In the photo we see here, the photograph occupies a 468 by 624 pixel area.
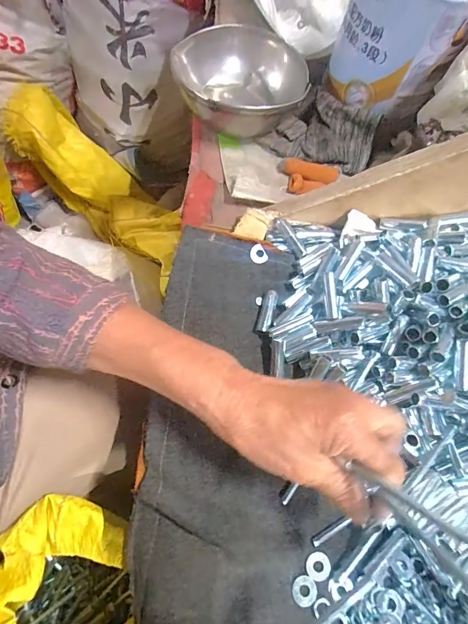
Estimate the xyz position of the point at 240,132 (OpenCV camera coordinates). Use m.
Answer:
(0.008, -0.209, 0.415)

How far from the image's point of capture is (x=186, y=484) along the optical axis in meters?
0.270

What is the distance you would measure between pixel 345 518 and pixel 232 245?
252 mm

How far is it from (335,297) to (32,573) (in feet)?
1.291

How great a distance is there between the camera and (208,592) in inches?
9.95

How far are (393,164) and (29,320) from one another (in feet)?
1.037

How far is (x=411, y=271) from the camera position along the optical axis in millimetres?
330

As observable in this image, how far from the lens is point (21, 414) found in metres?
0.326

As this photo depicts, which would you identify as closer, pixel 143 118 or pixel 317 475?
pixel 317 475

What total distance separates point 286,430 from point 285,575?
0.138 m

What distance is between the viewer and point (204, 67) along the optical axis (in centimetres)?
44.8

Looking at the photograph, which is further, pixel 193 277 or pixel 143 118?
pixel 143 118

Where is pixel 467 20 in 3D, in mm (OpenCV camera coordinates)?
(217, -272, 332)

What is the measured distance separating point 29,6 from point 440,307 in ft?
2.724

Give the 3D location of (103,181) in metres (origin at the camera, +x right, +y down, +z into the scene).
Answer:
(-0.306, -0.306, 0.834)

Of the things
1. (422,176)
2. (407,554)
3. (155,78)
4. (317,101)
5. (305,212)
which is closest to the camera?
(407,554)

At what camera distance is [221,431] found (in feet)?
0.746

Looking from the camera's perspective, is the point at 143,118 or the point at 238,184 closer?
the point at 238,184

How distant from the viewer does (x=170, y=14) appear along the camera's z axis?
0.660 metres

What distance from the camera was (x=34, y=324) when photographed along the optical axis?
23.9 centimetres

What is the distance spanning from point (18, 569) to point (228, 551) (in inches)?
9.30

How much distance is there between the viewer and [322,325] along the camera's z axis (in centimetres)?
32.0

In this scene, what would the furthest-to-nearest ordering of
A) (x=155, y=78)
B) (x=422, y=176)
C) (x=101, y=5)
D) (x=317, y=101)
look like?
(x=155, y=78)
(x=101, y=5)
(x=317, y=101)
(x=422, y=176)
